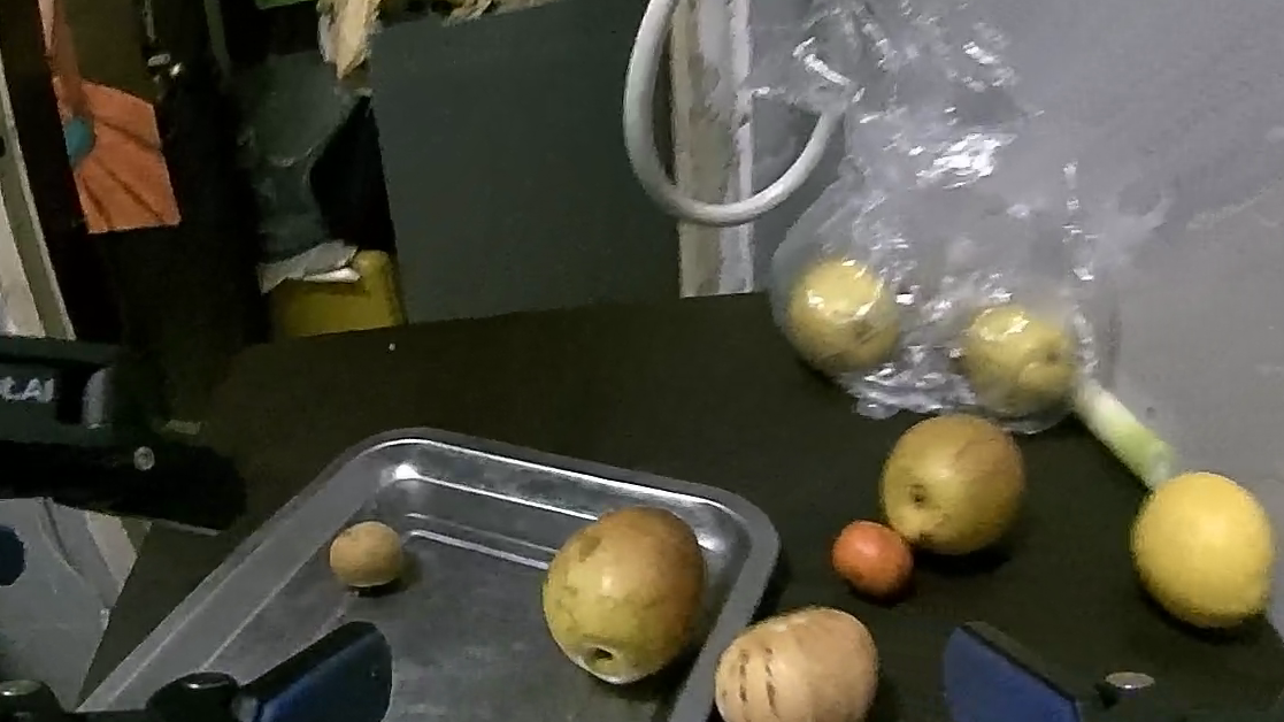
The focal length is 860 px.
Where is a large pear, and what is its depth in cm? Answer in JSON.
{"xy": [624, 592], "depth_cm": 26.1}
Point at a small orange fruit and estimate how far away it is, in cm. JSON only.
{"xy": [874, 560], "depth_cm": 30.2}
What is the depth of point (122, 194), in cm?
140.4
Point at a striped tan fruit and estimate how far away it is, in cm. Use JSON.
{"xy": [797, 681], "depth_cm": 23.0}
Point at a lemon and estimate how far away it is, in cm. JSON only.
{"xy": [1201, 548], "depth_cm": 26.4}
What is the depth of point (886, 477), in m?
0.324
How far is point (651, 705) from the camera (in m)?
0.277
